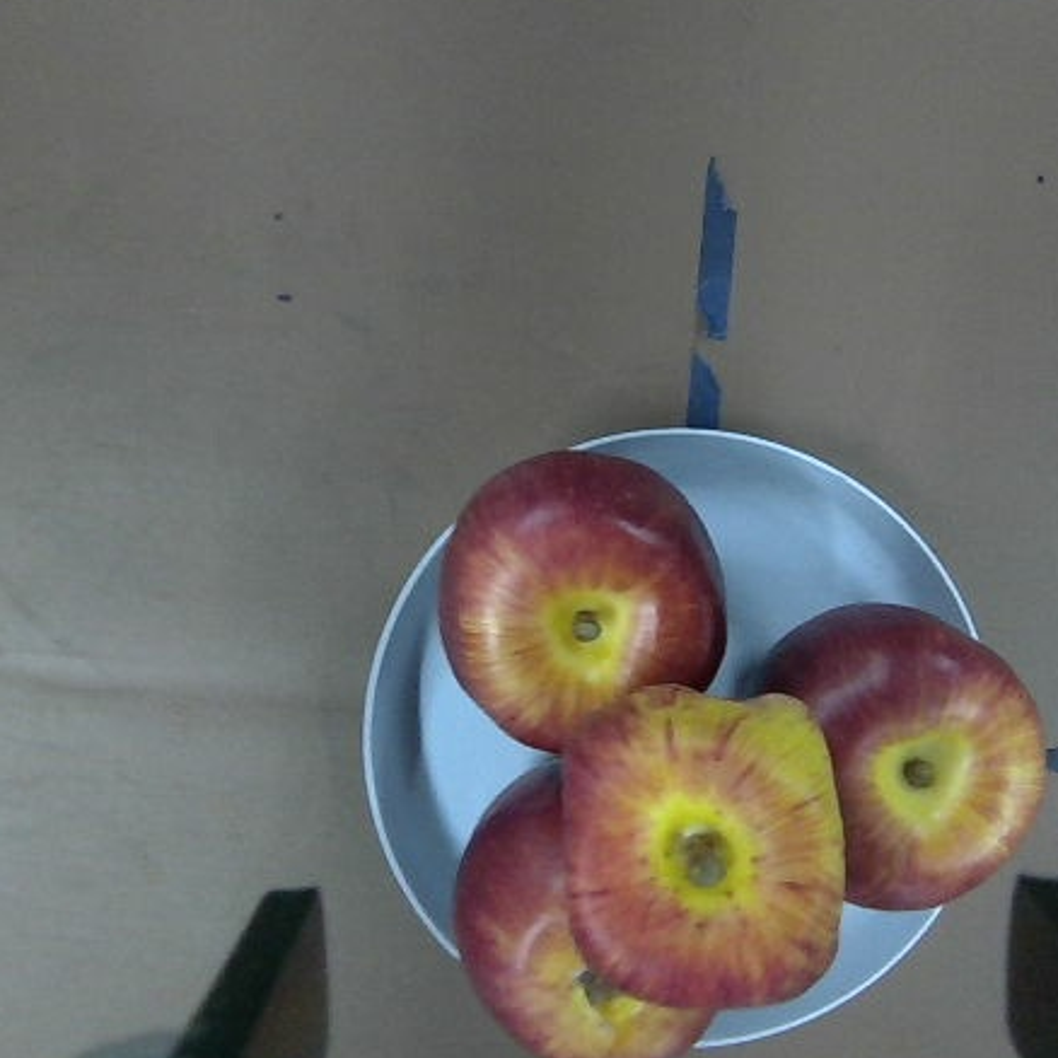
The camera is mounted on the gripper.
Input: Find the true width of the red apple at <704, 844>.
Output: 2.1 inches
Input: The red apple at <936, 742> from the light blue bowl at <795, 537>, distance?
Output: Around 3.2 inches, point to point.
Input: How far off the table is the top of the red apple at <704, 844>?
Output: It reaches 5.3 inches.
